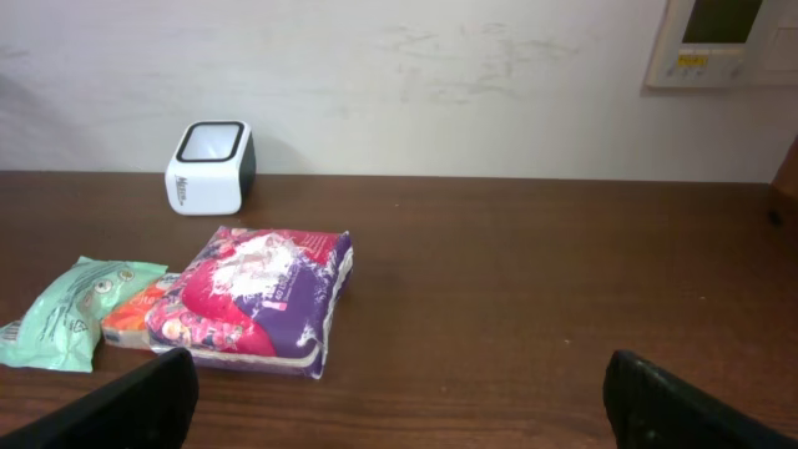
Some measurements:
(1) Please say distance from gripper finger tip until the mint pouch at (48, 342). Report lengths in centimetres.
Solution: Around 30.8 cm, I'd say.
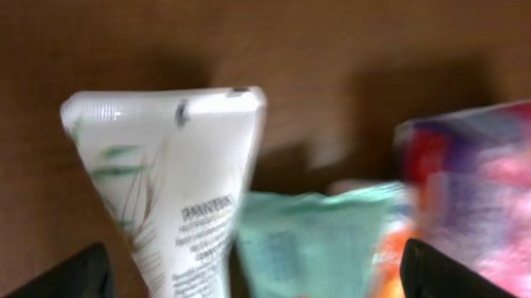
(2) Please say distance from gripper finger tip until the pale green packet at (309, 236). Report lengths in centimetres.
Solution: Around 5.4 cm, I'd say.
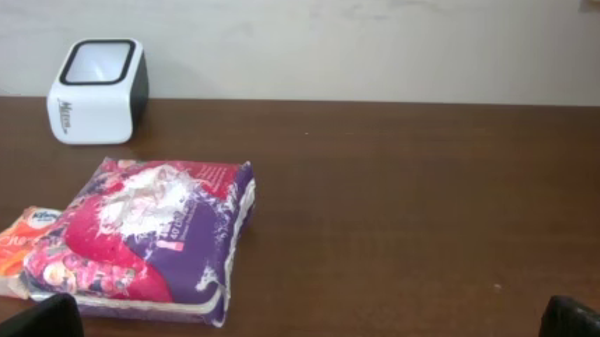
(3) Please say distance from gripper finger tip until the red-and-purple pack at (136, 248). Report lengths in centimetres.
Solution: Around 20.9 cm, I'd say.
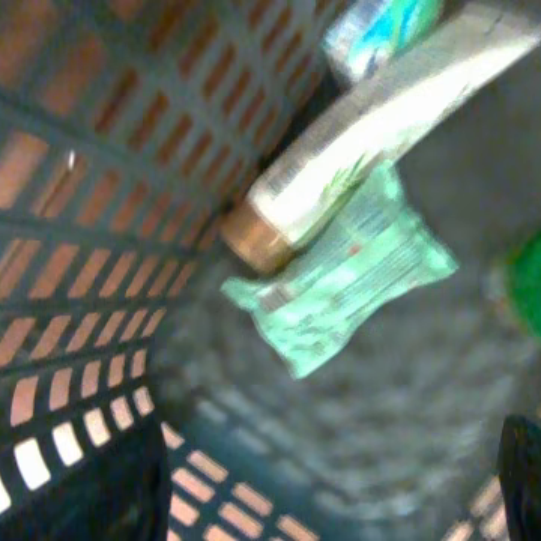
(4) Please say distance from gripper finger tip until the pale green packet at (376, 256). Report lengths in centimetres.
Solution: Around 20.5 cm, I'd say.
